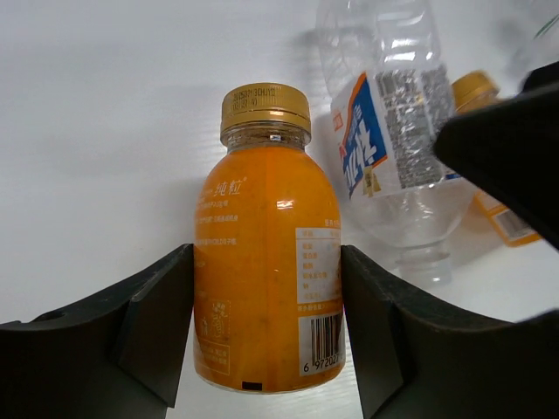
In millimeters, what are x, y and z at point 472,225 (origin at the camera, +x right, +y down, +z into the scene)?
(146, 9, 260)

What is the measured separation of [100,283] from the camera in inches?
7.89

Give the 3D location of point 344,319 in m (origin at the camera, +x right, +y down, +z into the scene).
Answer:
(0.025, 0.042, 0.136)

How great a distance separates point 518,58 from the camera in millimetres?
286

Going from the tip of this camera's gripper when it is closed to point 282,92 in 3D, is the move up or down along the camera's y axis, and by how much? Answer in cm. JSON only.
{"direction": "up", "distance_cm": 6.6}

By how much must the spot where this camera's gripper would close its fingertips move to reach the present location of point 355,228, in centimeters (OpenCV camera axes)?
(5.7, -0.7, 8.9)

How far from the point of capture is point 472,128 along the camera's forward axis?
3.87 inches

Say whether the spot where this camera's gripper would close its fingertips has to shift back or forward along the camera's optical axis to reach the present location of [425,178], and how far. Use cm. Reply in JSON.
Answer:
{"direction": "forward", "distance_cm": 3.3}

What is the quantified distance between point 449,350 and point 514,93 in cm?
30.9

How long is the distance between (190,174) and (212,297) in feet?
0.385

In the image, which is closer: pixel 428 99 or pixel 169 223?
pixel 428 99

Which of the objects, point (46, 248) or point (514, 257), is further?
point (514, 257)

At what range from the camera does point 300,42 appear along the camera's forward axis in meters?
0.244

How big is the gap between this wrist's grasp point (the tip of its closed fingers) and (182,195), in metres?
0.092

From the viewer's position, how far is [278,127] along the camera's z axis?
0.136 metres

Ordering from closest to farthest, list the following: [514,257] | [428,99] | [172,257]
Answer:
[172,257], [428,99], [514,257]

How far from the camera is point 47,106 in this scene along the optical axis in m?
0.204

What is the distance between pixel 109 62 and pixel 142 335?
0.192 metres

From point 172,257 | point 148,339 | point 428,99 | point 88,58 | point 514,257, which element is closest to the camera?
point 148,339

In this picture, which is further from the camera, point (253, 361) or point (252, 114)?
point (252, 114)

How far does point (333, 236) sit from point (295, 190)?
0.077ft

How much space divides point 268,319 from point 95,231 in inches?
5.60

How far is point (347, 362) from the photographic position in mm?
229

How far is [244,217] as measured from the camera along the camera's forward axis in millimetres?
119

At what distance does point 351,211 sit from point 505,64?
0.625 feet

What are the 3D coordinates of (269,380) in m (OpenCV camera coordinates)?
(-0.004, 0.053, 0.109)

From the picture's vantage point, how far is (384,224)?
0.198 m
